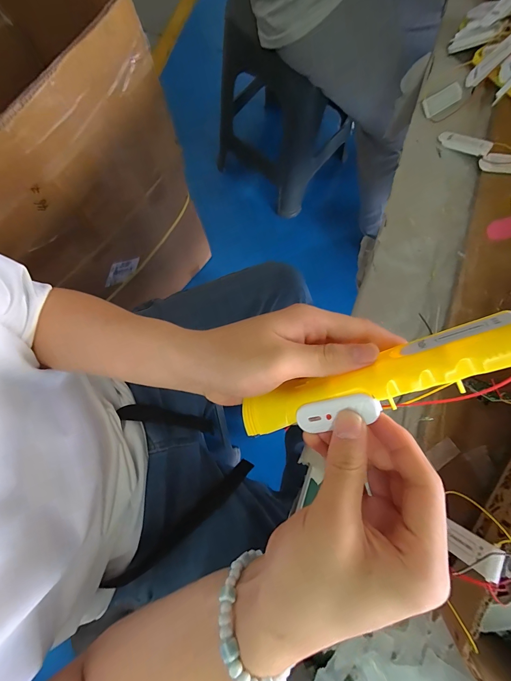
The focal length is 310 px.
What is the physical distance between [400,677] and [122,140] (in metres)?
0.723

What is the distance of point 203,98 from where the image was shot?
49.84 inches

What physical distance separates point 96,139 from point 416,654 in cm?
69.5

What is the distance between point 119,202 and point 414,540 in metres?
0.619

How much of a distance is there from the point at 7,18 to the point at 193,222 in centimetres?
54.5

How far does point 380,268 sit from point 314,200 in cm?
125.6

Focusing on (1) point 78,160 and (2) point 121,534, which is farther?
(1) point 78,160

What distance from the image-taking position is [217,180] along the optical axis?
4.256ft

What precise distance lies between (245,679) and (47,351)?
0.291m

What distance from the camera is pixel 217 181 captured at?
1.299m

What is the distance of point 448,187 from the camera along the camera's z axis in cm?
35.9

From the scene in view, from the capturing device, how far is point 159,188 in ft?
2.037

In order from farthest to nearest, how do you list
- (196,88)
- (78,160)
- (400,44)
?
(196,88), (400,44), (78,160)

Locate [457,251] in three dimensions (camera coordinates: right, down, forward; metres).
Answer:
(0.226, -0.100, 0.342)

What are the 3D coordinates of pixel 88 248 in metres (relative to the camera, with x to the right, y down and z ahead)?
(-0.310, -0.171, 0.571)

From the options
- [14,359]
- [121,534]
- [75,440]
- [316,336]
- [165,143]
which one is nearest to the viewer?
[316,336]

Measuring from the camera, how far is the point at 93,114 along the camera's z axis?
0.425 meters

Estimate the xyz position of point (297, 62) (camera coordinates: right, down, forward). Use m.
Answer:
(0.096, -0.633, 0.699)

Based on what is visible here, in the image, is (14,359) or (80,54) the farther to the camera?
(80,54)

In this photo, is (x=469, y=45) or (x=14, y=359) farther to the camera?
(x=469, y=45)

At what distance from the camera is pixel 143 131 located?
0.518 metres

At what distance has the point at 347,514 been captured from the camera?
149 mm

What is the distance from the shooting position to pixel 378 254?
34.3 centimetres
